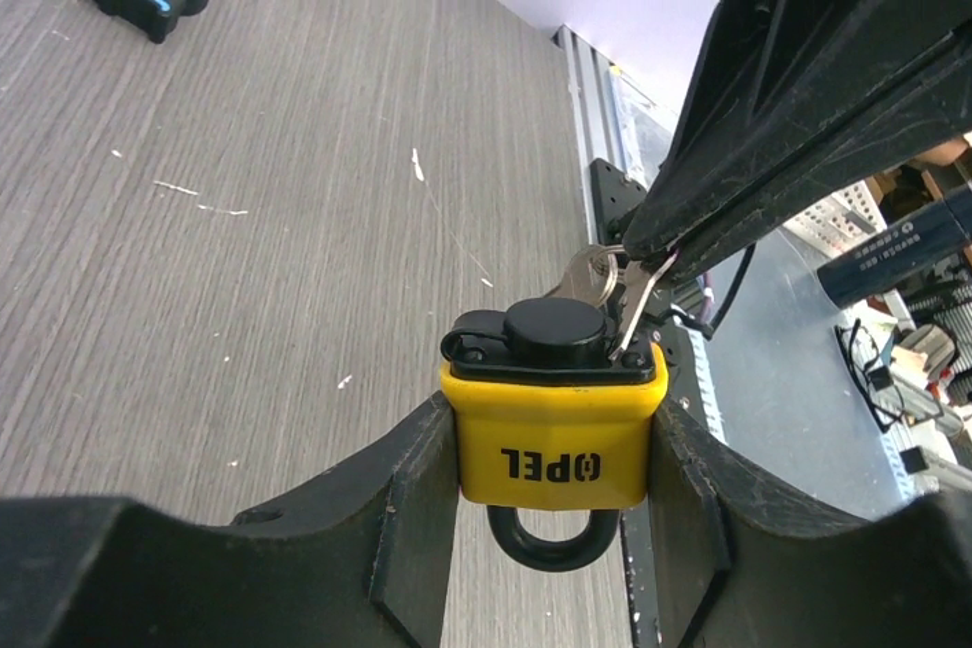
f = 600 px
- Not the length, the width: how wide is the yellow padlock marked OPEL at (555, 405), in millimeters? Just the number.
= 43
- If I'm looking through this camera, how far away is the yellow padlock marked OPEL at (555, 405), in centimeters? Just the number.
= 12.3
